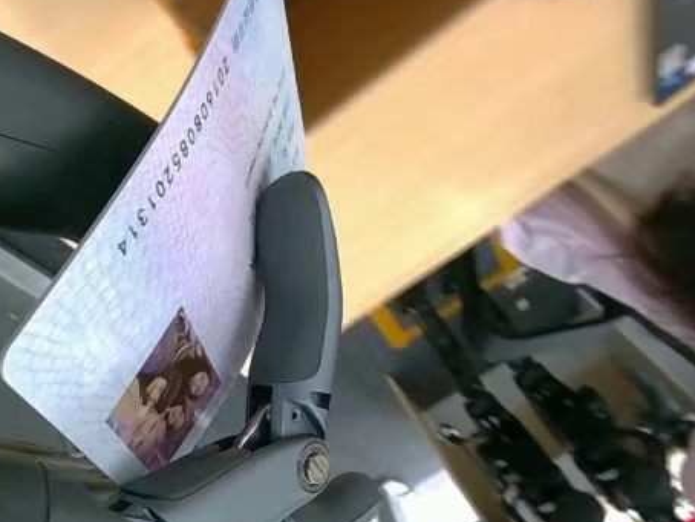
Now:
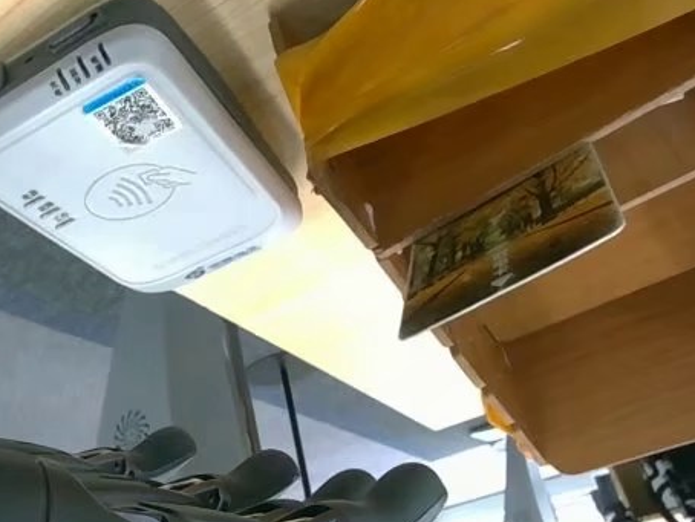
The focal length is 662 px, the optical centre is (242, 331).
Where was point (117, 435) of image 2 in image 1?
out of view
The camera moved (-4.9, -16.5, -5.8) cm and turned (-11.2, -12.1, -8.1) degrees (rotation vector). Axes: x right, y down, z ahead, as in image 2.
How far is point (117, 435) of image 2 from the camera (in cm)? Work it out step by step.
In image 1: out of view, so can't triangulate
Depth ≈ 127.7 cm
